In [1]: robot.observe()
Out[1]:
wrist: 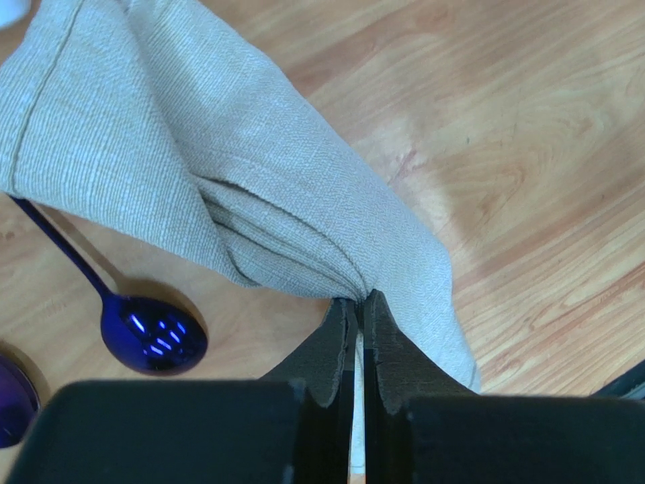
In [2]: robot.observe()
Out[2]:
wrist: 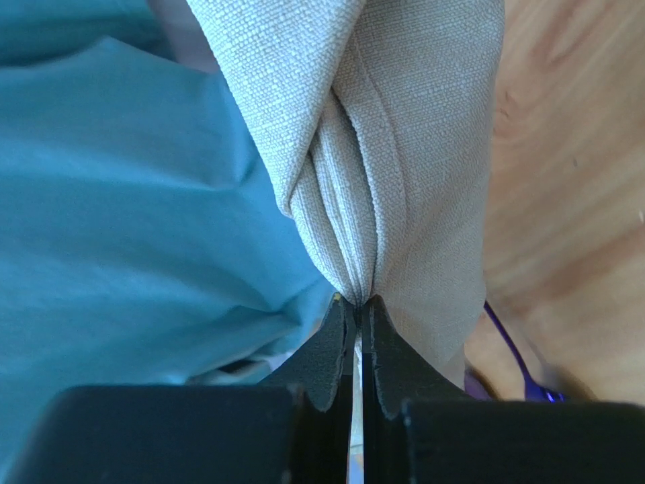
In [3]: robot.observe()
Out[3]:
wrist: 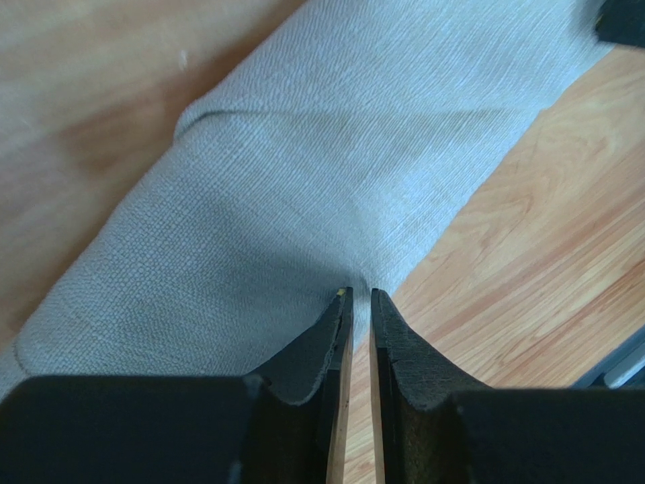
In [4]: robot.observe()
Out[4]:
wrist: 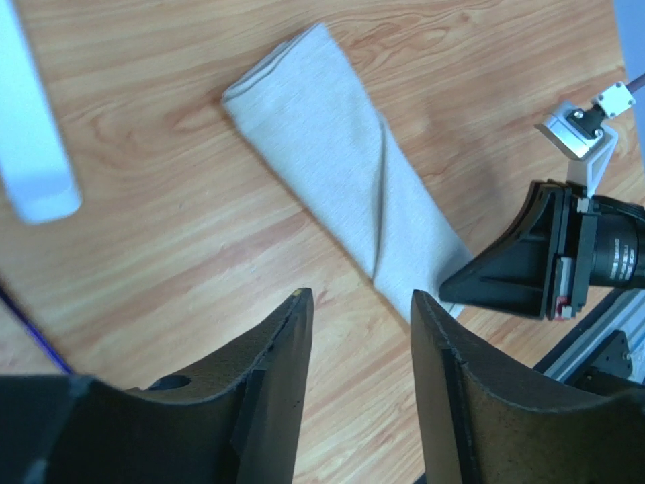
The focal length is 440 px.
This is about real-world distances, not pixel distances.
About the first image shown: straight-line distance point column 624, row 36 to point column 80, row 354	33.7 cm
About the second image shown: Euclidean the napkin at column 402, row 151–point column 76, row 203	35.0 cm
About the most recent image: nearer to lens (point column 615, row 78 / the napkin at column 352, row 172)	the napkin at column 352, row 172
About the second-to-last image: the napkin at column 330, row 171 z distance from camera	13.3 cm
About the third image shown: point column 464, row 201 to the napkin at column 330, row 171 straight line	6.3 cm
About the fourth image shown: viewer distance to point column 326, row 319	34.5 cm
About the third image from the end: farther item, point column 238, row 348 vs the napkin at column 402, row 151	point column 238, row 348
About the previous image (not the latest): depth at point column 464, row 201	16.7 cm
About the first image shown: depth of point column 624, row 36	22.9 cm
